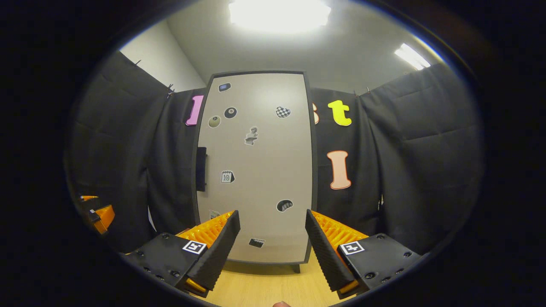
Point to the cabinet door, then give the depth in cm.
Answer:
[255, 166], 37.8 cm

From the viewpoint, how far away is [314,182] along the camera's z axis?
1.196ft

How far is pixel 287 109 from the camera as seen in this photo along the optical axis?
396mm

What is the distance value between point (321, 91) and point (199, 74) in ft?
7.46

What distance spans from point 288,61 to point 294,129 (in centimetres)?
229.3

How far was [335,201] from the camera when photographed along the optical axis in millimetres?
892

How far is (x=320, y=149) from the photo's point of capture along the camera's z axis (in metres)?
0.91

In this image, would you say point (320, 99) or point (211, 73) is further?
point (211, 73)

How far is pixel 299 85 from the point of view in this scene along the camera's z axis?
0.41 m

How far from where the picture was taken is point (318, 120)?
0.94 metres

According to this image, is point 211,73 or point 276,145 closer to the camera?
point 276,145

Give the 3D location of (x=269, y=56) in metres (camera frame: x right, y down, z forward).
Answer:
(-0.069, -1.899, 1.706)

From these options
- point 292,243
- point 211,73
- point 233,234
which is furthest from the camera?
point 211,73

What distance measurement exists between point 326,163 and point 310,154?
1.935ft

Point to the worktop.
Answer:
(264, 289)

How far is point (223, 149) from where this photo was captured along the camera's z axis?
1.269 feet

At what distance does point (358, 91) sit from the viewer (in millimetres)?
1036

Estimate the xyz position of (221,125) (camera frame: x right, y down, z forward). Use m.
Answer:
(-0.165, -0.113, 0.398)

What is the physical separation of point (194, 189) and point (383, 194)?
1.04 m
